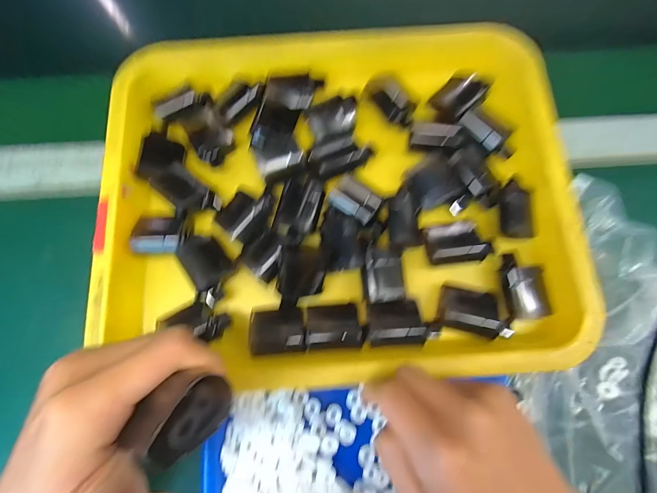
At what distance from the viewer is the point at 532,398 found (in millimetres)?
264

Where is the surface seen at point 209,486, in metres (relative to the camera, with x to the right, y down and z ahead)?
(-0.092, 0.186, 0.236)

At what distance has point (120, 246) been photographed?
0.802 feet

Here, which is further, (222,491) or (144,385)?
(222,491)

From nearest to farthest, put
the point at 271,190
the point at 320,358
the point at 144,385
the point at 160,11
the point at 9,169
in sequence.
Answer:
the point at 144,385 → the point at 320,358 → the point at 271,190 → the point at 9,169 → the point at 160,11

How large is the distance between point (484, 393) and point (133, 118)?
0.342 metres

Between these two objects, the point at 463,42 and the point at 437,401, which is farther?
the point at 463,42

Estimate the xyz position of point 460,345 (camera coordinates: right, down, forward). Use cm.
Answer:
(10.2, 7.7, 23.6)

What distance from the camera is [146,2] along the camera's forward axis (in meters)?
1.681

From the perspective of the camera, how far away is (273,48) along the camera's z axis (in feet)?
0.938

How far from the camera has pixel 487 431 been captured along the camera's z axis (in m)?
0.154

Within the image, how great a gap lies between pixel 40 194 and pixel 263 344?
29.3cm

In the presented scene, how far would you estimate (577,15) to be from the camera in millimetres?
742

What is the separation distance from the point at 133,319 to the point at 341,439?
0.197 meters

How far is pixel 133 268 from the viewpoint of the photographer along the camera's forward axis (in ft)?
0.827

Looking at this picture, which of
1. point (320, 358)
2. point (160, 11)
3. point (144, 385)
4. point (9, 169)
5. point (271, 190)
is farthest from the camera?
point (160, 11)

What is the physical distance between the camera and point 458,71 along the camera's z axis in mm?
291

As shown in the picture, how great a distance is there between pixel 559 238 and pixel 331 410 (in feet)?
0.775

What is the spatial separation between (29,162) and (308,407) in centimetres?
37.6

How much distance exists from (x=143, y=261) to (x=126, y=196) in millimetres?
56

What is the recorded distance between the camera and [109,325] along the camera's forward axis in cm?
22.9

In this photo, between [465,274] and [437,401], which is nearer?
[437,401]

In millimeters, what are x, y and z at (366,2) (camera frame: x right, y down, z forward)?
(124, -785, 981)
